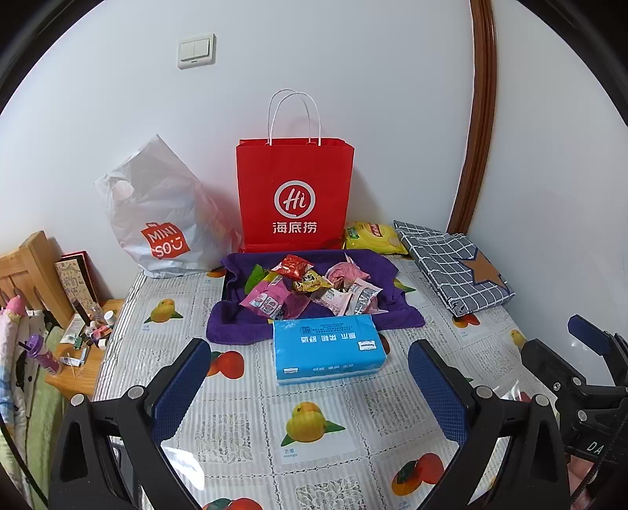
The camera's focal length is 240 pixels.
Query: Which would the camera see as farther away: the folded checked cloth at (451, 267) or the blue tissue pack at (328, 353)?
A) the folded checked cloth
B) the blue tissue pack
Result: A
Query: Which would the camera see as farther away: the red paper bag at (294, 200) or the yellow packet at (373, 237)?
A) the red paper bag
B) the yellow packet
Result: B
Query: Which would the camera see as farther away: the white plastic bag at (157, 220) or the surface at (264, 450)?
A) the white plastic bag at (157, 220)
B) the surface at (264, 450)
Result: A
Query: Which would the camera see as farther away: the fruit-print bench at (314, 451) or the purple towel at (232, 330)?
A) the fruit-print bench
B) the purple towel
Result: B
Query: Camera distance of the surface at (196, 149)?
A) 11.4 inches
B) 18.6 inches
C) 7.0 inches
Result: B
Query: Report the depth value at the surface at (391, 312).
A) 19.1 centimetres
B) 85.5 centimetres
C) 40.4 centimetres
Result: C
